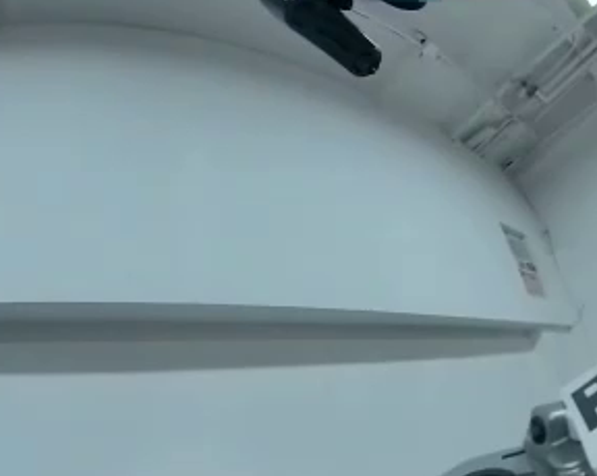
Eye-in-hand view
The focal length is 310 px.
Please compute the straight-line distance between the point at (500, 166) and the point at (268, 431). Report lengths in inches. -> 118.2 inches.
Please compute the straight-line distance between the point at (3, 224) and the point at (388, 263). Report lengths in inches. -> 51.6 inches.
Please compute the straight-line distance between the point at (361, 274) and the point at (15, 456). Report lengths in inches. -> 48.8 inches.
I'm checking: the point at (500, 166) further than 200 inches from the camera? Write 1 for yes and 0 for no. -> 0
